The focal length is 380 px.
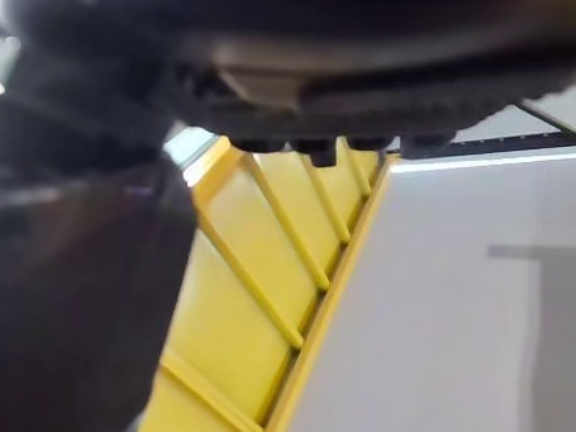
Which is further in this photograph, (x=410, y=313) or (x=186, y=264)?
(x=410, y=313)

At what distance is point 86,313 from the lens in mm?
64

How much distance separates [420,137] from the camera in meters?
0.084

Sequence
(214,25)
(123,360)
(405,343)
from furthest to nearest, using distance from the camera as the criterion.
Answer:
(405,343)
(123,360)
(214,25)

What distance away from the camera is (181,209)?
7.4 cm

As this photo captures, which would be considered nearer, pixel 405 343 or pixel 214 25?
pixel 214 25

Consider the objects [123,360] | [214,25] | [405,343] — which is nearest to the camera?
[214,25]

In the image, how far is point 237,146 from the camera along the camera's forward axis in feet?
0.314

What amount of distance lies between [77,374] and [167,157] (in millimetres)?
40

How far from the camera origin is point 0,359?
5.6 centimetres

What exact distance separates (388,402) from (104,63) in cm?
95.1

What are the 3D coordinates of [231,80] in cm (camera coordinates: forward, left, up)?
(6.1, 0.9, 2.2)

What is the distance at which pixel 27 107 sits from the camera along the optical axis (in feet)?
0.202

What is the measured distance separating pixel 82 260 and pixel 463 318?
103.7 centimetres

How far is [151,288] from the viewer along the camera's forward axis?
7.3 centimetres

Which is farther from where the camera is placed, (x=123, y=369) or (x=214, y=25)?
(x=123, y=369)

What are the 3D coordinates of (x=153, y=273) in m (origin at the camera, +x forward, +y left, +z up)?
(0.073, 0.025, -0.011)

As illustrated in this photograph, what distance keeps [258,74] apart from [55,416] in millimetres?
64

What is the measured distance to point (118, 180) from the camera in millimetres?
63

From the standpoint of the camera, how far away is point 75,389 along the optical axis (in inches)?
2.58

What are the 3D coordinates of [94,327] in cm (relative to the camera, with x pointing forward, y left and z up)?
(6.5, 3.3, -1.9)

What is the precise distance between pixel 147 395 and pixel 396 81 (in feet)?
0.254

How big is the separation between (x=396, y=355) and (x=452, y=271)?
28.5 centimetres
